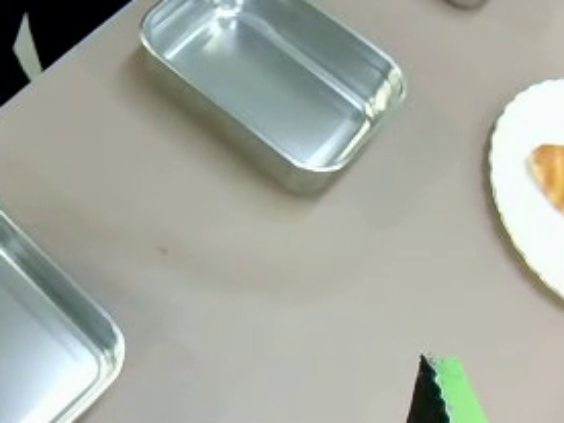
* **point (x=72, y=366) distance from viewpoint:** 46cm
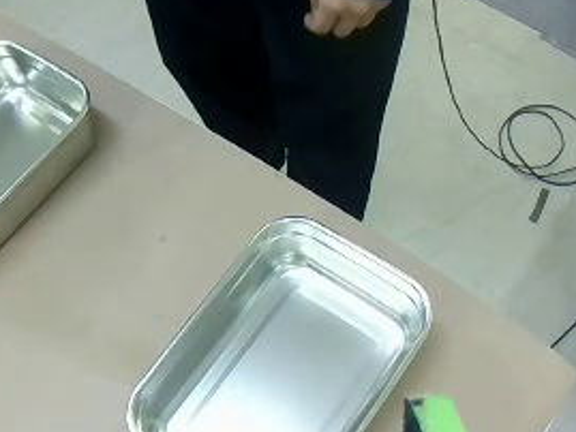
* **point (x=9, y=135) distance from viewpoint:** 61cm
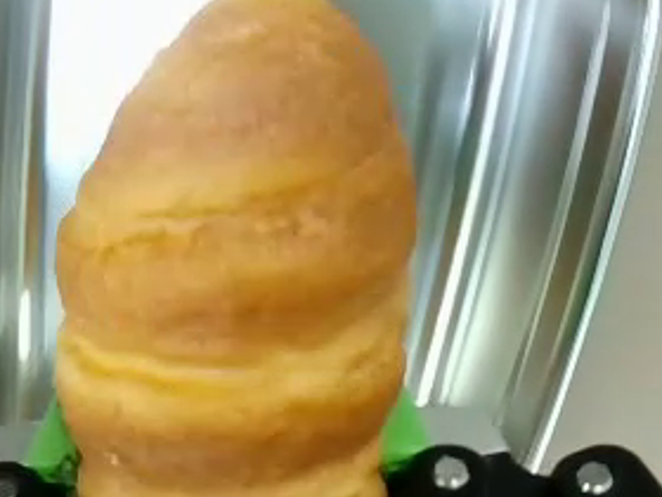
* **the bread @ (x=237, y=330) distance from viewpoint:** 9cm
